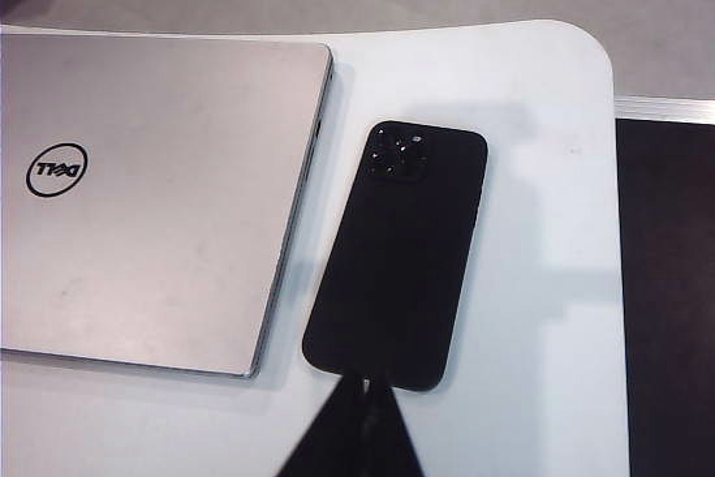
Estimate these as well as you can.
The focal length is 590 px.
The true width of the black phone is 7.9 cm.
